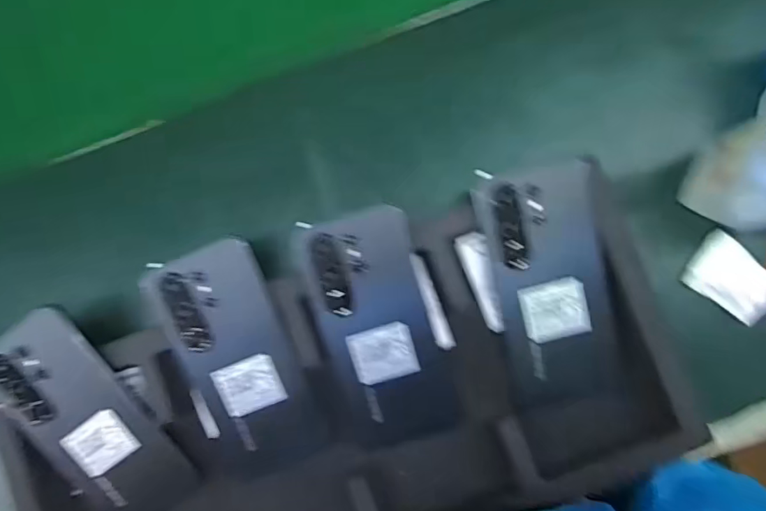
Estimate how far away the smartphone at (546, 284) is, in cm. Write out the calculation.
Edges: (529, 170), (578, 399)
Physical size across the line of sight ≈ 16.4 cm
Size in the image = √((578 - 529)² + (399 - 170)²) = 234 px
Focal length ≈ 510 px
Distance = focal length · physical size / size in the image = 510 · 16.4 / 234 = 35.7 cm
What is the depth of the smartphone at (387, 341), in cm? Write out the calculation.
Edges: (349, 214), (420, 438)
Physical size across the line of sight ≈ 16.9 cm
Size in the image = √((420 - 349)² + (438 - 214)²) = 235 px
Distance = focal length · physical size / size in the image = 510 · 16.9 / 235 = 36.7 cm
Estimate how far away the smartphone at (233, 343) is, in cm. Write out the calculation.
Edges: (188, 253), (281, 467)
Physical size across the line of sight ≈ 16.9 cm
Size in the image = √((281 - 188)² + (467 - 253)²) = 233 px
Distance = focal length · physical size / size in the image = 510 · 16.9 / 233 = 37.0 cm
